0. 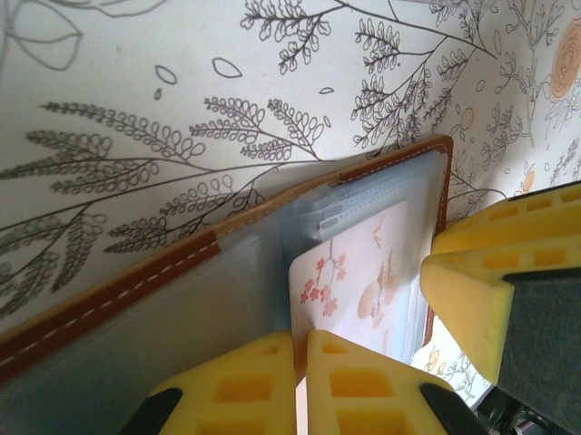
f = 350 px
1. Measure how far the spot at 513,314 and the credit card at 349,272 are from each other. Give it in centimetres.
~4.4cm
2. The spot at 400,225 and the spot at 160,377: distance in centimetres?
~8.5cm
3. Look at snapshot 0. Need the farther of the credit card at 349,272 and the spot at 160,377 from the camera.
the credit card at 349,272
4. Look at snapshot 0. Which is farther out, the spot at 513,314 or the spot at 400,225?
the spot at 400,225
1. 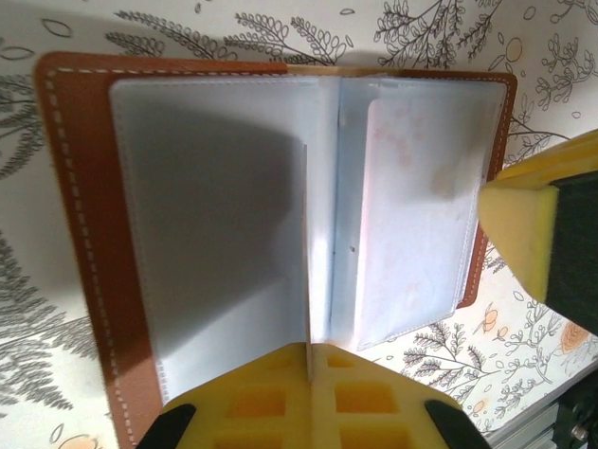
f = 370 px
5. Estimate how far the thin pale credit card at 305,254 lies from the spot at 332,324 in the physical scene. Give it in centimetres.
~3.4cm
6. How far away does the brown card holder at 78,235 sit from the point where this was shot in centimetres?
~9.6cm
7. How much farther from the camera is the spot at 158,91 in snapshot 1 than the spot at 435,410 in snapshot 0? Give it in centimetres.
3.5cm
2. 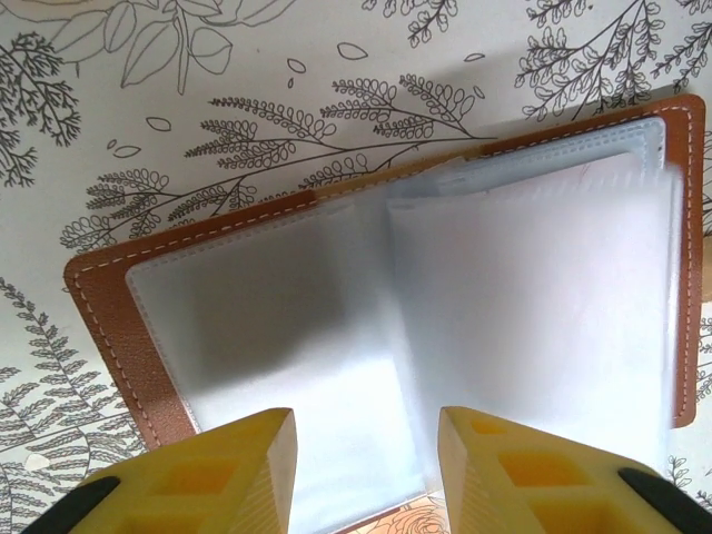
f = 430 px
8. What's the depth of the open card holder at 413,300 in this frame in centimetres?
~11.6cm
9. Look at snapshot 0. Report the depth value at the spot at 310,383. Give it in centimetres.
~6.4cm
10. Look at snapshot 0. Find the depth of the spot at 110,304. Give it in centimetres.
~7.2cm
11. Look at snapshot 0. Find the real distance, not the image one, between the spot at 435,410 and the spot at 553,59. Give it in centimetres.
~19.2cm
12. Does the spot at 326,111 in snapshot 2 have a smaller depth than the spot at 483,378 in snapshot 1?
yes
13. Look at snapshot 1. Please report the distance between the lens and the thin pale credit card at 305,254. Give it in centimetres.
~11.9cm
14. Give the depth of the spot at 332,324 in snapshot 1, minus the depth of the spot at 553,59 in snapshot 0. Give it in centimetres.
-3.6cm
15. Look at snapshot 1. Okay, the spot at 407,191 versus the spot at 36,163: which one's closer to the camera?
the spot at 36,163
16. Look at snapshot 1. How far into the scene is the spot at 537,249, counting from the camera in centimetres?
~9.9cm
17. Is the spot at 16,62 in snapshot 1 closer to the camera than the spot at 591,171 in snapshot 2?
yes
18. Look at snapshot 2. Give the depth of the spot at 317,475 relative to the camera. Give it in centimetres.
~13.2cm
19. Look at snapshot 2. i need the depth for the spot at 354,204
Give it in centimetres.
~10.7cm
